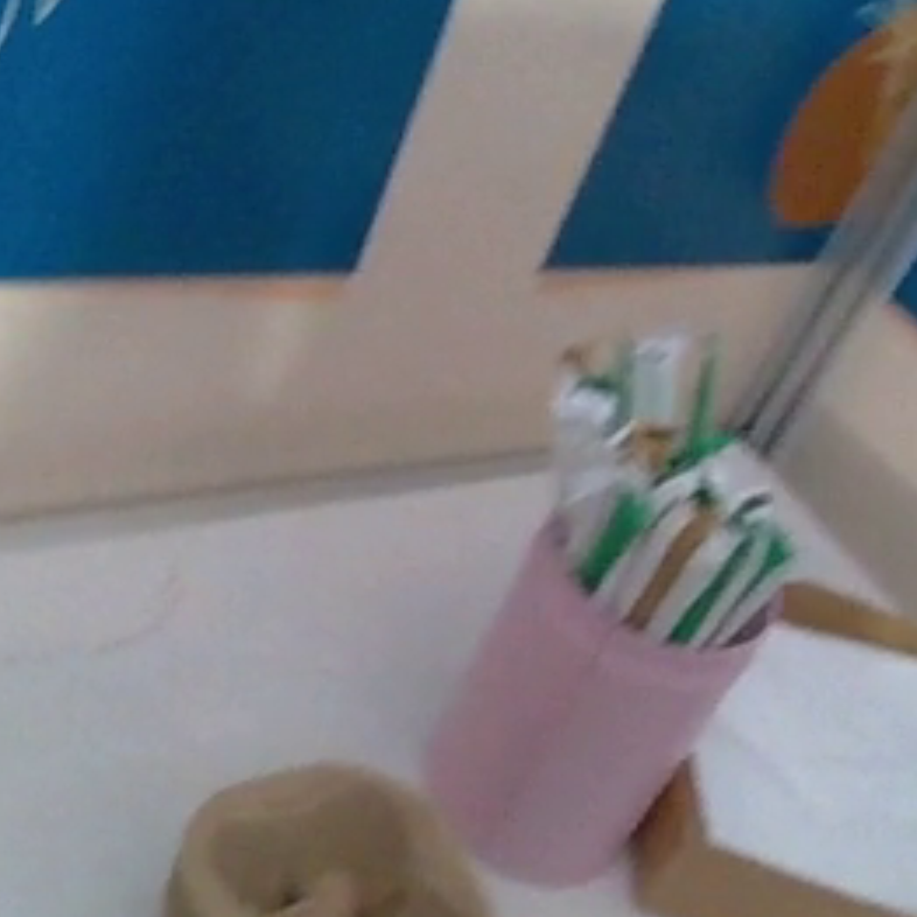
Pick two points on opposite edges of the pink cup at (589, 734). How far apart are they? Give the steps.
True span ≈ 9.4 cm
Endpoints: (472, 673), (667, 775)
Span in the image = √((667 - 472)² + (775 - 673)²) = 220 px
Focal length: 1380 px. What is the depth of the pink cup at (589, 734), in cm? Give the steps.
Depth = focal length · true span / span in the image = 1380 · 9.4 / 220 = 59.0 cm
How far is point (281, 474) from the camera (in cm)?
78.5
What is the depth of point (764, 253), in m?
0.90
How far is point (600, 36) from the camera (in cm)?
68.4
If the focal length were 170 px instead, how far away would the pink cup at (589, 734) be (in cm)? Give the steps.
Depth = focal length · true span / span in the image = 170 · 9.4 / 220 = 7.3 cm
